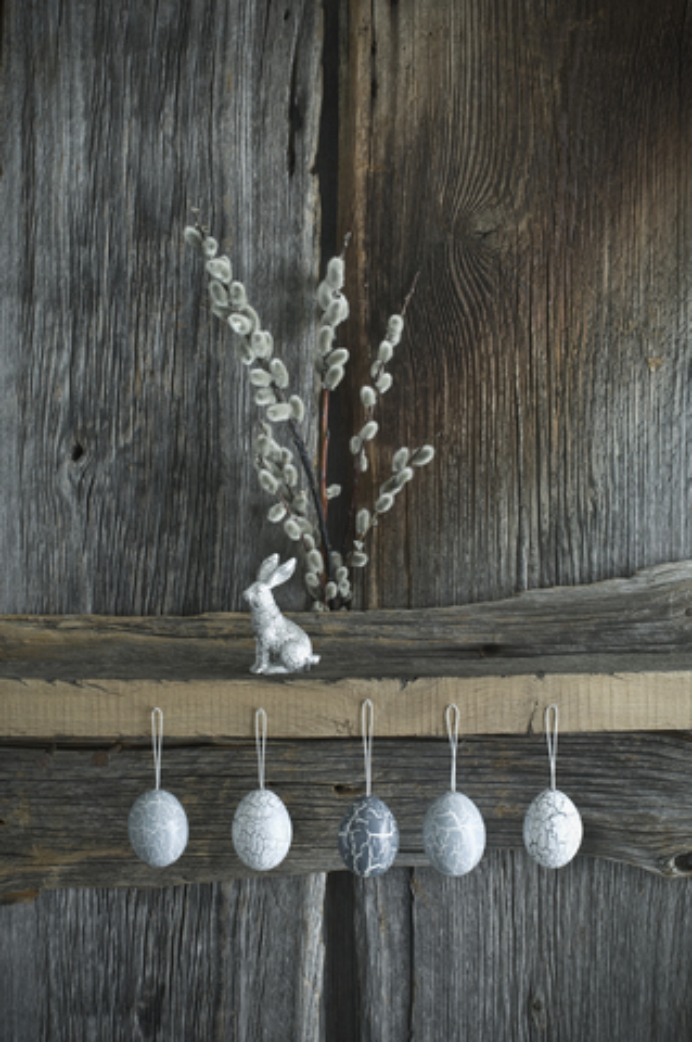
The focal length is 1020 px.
**Question:** Set the gripper width for the grey speckled egg located at (261, 830): how wide is it (millimetres)? Number only.
**Answer:** 42

**Question:** To pick up the blue patterned egg located at (369, 836), how wide is it across (millimetres)? Number only.
**Answer:** 42

**Question:** How far is it from the silver bunny figurine located at (274, 626) over to the egg hanging string located at (367, 743) (millimetres)? Number only.
**Answer:** 133

**Question:** So which is larger, the grey speckled egg located at (261, 830) or else the silver bunny figurine?
**Answer:** silver bunny figurine

**Question:** The egg hanging string located at (367, 743) — real length (millimetres)? Number only.
**Answer:** 71

**Question:** Tell me the width of the painted easter egg located at (157, 828) in the real world. Give it in millimetres. Number only.
**Answer:** 42

**Question:** Quick one: depth of the blue patterned egg located at (369, 836) (millimetres)? Number only.
**Answer:** 725

